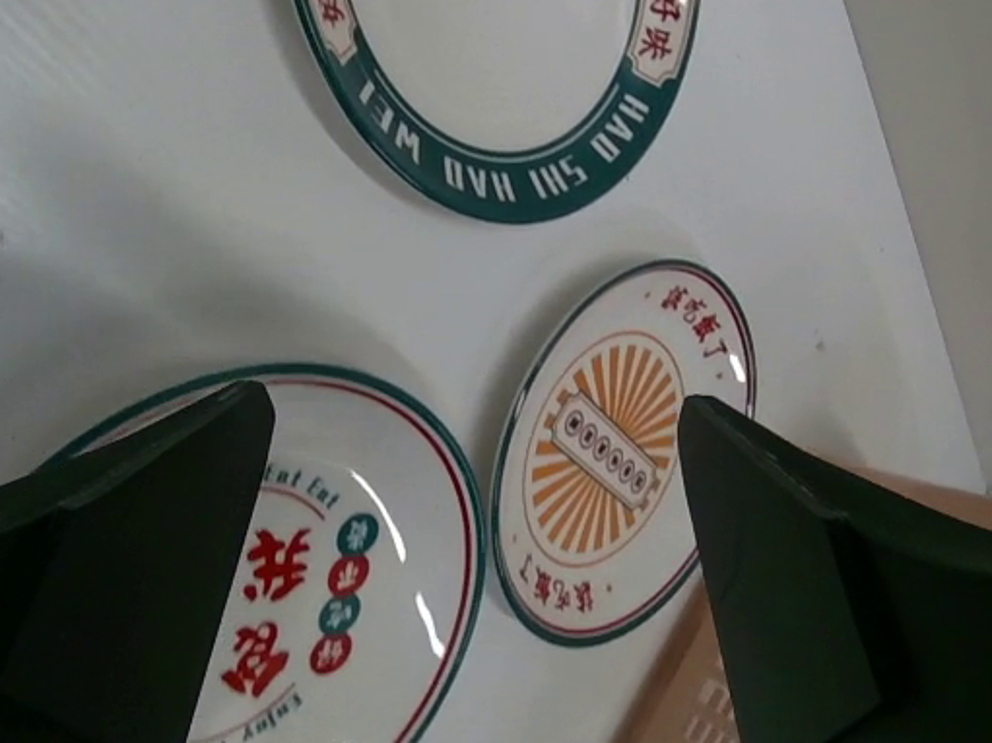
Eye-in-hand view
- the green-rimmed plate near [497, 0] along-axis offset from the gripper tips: 19.9 centimetres.
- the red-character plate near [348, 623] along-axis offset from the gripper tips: 1.5 centimetres.
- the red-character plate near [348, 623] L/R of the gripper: Left.
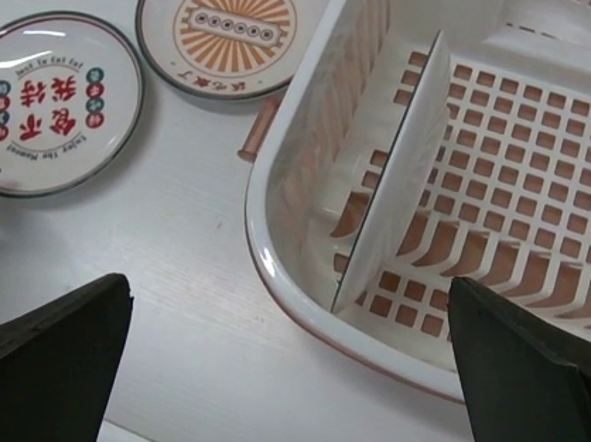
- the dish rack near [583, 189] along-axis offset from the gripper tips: 24.2 centimetres.
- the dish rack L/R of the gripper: Right.
